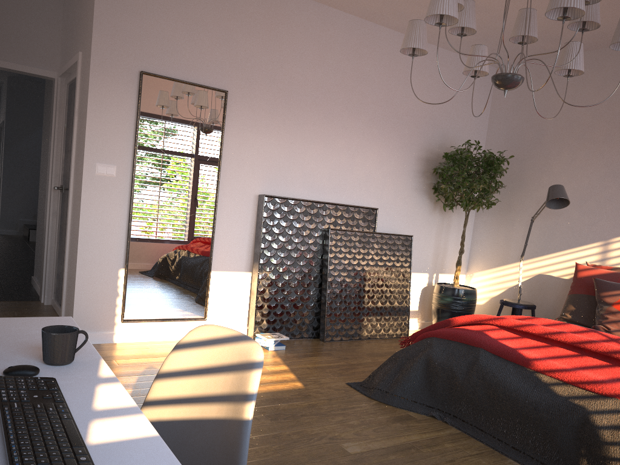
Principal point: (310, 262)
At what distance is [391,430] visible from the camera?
2.99 meters

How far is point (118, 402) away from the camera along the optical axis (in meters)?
1.09

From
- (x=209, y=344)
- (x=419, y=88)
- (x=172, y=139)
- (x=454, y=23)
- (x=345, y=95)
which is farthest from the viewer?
(x=419, y=88)

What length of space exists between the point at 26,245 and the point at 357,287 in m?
6.56

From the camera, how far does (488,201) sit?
5239mm

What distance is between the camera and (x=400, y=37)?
5.10 meters

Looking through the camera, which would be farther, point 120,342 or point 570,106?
point 570,106

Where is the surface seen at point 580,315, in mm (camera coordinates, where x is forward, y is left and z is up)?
(4170, -2107, -418)

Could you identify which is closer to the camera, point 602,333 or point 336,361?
point 602,333

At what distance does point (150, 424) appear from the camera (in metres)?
1.00

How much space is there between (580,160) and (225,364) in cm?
482

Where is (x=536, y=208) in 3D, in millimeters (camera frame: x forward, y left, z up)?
(5405, -2280, 539)

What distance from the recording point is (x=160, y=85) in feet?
13.0

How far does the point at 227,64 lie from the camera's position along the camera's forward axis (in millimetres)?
4220

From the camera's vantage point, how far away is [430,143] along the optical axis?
5.51 meters

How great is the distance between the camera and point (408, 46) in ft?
10.00

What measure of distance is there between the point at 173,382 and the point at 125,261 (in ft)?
9.44

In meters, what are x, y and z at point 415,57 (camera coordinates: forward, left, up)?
(5.24, -1.03, 1.99)

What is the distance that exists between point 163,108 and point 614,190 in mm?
3904

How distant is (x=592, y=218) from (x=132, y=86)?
162 inches

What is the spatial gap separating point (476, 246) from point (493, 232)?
0.86ft

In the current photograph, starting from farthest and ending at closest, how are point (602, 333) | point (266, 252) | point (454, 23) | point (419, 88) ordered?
point (419, 88)
point (266, 252)
point (602, 333)
point (454, 23)

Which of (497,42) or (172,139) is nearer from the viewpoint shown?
(172,139)
